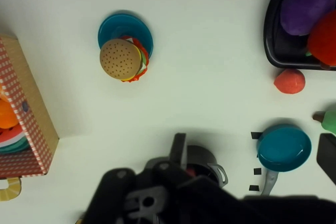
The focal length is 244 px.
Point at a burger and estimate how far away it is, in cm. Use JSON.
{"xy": [121, 59], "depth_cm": 40.7}
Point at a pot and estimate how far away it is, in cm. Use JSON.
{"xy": [203, 153], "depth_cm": 51.4}
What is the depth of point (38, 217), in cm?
64.6
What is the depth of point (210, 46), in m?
0.458
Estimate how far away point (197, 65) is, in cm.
47.3
